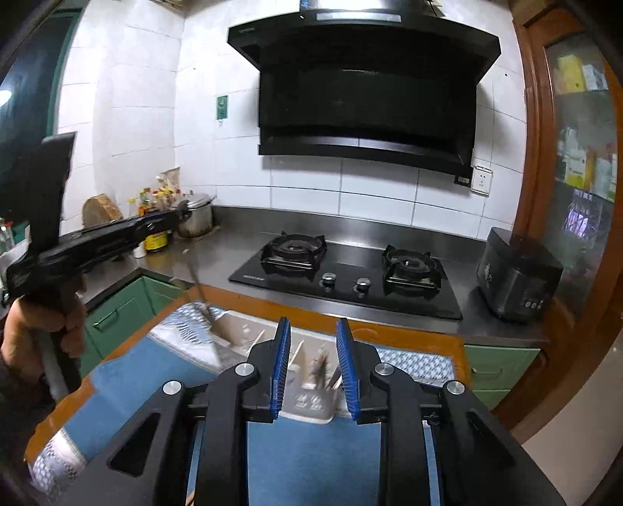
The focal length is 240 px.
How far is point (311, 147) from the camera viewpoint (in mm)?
897

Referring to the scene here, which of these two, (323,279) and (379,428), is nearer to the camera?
(379,428)

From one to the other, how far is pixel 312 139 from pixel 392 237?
0.537 meters

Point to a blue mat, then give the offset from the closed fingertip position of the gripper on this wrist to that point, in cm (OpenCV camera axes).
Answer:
[312, 452], offset (0.1, 24.0, 14.6)

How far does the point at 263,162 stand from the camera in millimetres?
1037

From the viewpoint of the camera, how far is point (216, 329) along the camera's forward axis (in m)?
0.326

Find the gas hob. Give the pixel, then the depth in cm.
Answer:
(343, 276), 80.5 cm

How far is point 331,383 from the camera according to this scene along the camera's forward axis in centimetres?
27.7

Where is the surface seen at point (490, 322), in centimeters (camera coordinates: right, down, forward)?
(55.6, 17.7, 57.3)

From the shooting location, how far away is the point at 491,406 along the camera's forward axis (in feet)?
2.030

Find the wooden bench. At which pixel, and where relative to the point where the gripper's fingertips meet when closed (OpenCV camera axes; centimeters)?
(389, 331), offset (18.9, 12.3, 41.2)

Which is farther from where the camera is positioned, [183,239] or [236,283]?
[183,239]

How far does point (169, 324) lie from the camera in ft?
1.647

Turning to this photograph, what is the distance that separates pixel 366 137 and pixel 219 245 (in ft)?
2.532

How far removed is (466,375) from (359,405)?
498 mm

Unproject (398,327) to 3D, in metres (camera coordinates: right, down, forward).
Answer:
(0.228, 0.162, 0.581)

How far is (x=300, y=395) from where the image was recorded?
0.296 meters

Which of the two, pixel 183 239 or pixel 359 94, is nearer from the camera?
pixel 359 94

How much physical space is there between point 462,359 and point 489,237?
480 millimetres

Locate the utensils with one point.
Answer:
(319, 370)

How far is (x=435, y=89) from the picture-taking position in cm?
62.3

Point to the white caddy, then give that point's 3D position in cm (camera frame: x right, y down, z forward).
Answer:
(312, 409), at (0.2, 21.4, 31.0)
